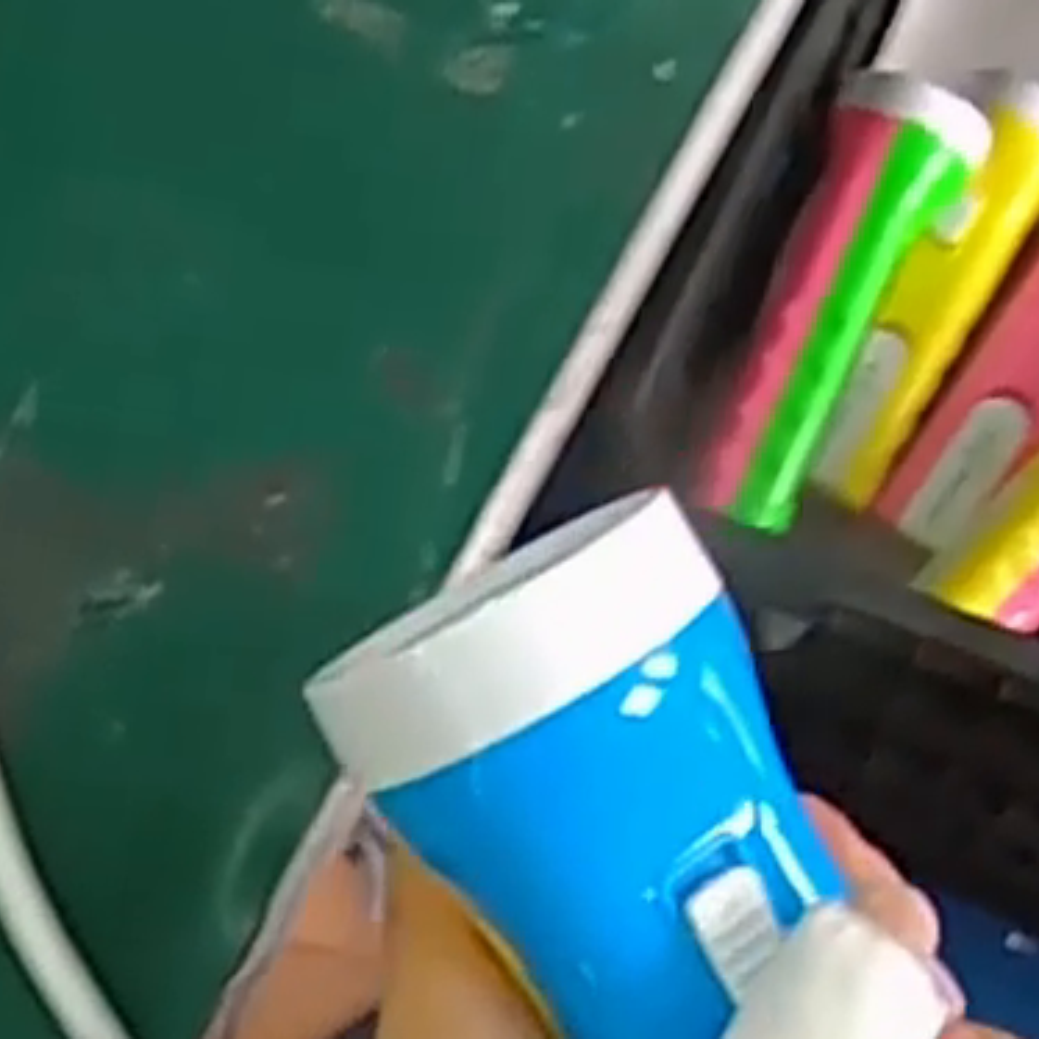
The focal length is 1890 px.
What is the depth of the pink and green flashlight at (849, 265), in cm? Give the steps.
Opposite edges: (933, 83), (720, 512)
Real span ≈ 15.8 cm
Apparent span = sqrt((933 - 720)^2 + (512 - 83)^2) = 479 px
Distance from the camera = focal length * real span / apparent span = 1890 * 15.8 / 479 = 62.3 cm
